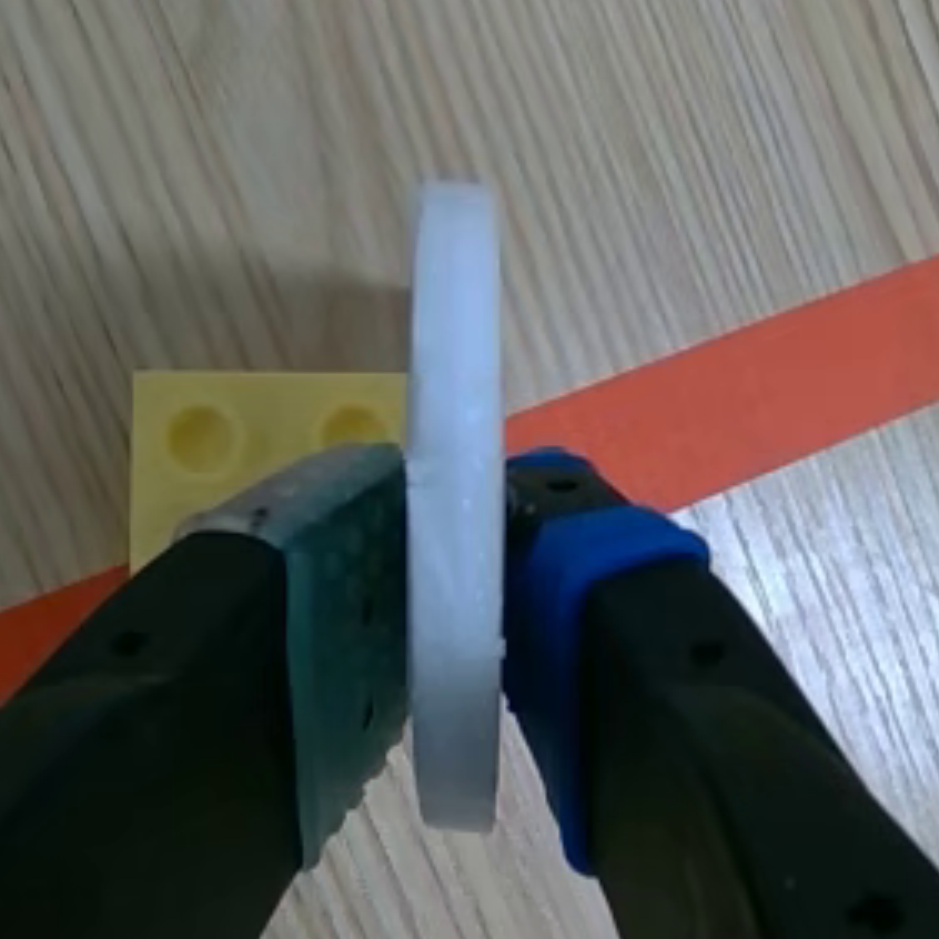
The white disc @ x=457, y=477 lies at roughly 9.2 centimetres from the camera.
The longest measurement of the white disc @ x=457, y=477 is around 4.8 centimetres.
